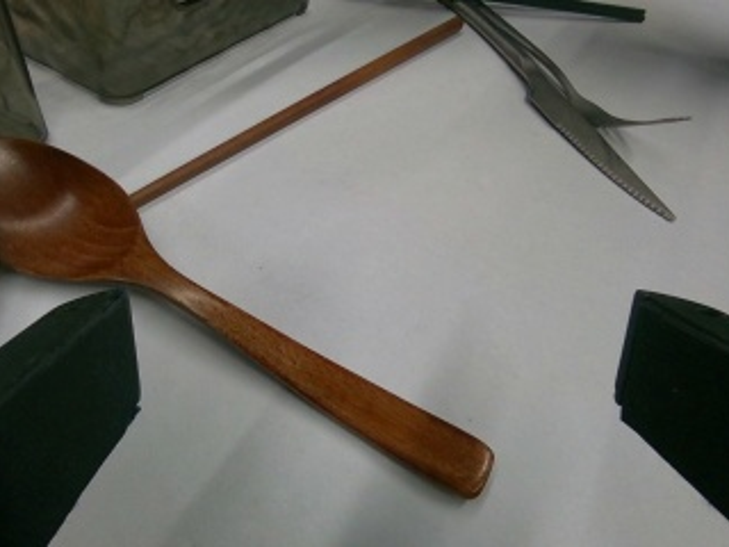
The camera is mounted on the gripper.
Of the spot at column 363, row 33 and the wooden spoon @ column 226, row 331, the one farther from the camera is the spot at column 363, row 33.
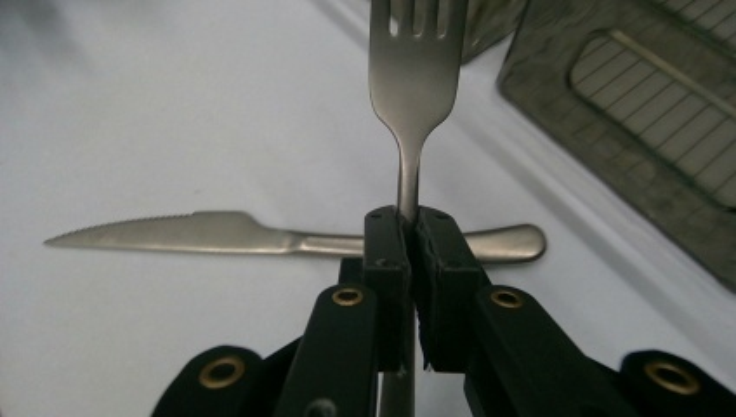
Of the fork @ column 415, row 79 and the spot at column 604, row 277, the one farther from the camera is the spot at column 604, row 277.
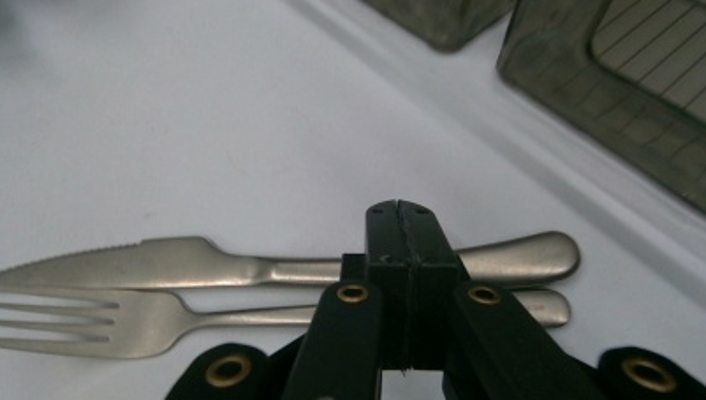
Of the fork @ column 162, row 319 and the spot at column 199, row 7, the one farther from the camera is the spot at column 199, row 7.
